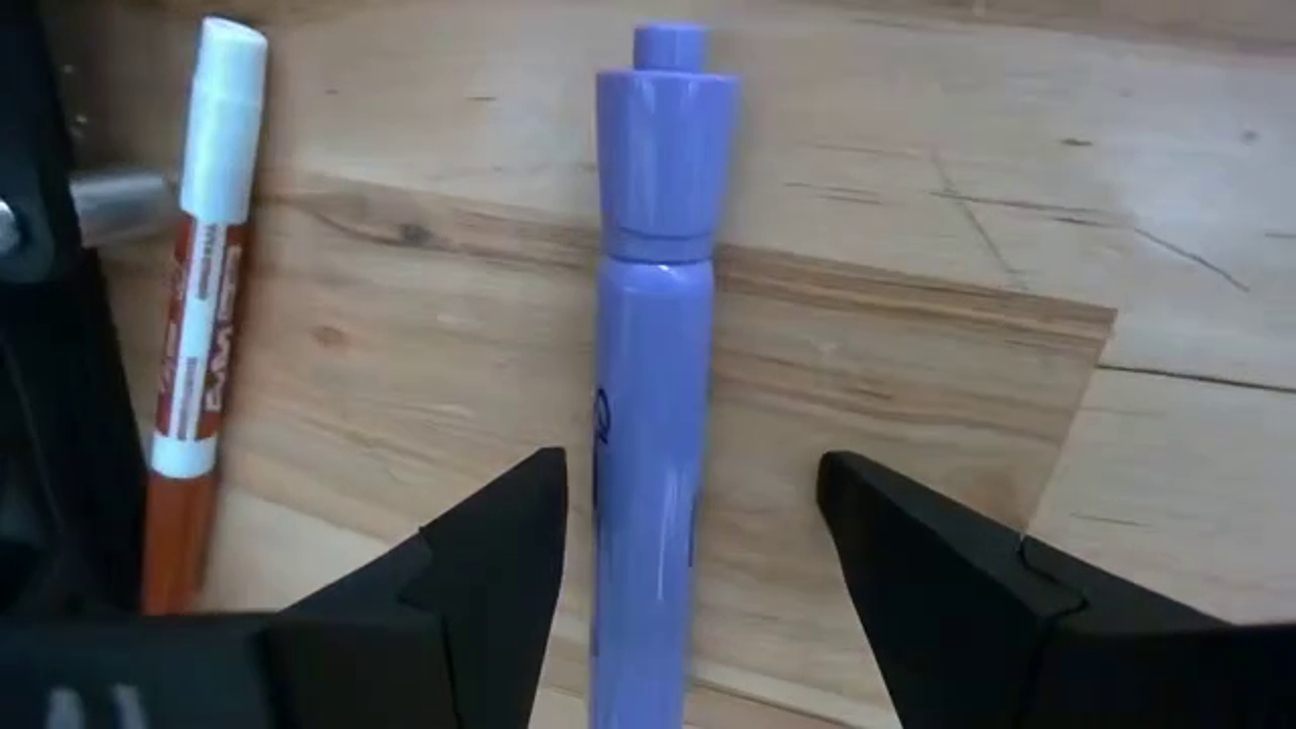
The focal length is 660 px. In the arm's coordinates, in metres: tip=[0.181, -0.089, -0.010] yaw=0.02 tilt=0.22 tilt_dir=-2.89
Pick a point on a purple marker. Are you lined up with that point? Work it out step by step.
Purple marker: at (669, 104)
Going straight down, the gripper lands at: (713, 484)
Offset right in the image ≈ -0.005 m
Offset up in the image ≈ 0.059 m
Image right, in the arm's axes = (cos(yaw), sin(yaw)) = (cos(0.02), sin(0.02)) = (1.000, 0.020)
Image up, in the arm's axes = (-sin(yaw), cos(yaw)) = (-0.020, 1.000)
Move = offset right × image right + offset up × image up = -0.005 × (1.000, 0.020) + 0.059 × (-0.020, 1.000) = (-0.006, 0.059) m
New position = tip + move = (0.181, -0.089) + (-0.006, 0.059) = (0.175, -0.030) m
Length of the move = √((-0.006)² + 0.059²) = 0.059 m
Lined up (within 0.02 m)? 0.059 ≥ 0.02, so no
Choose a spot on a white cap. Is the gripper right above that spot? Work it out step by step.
White cap: at (227, 92)
Going straight down, the gripper lands at: (713, 484)
Offset right in the image ≈ -0.080 m
Offset up in the image ≈ 0.062 m
Image right, in the arm's axes = (cos(yaw), sin(yaw)) = (cos(0.02), sin(0.02)) = (1.000, 0.020)
Image up, in the arm's axes = (-sin(yaw), cos(yaw)) = (-0.020, 1.000)
Move = offset right × image right + offset up × image up = -0.080 × (1.000, 0.020) + 0.062 × (-0.020, 1.000) = (-0.081, 0.060) m
New position = tip + move = (0.181, -0.089) + (-0.081, 0.060) = (0.100, -0.029) m
Length of the move = √((-0.081)² + 0.060²) = 0.101 m
Lined up (within 0.02 m)? 0.101 ≥ 0.02, so no
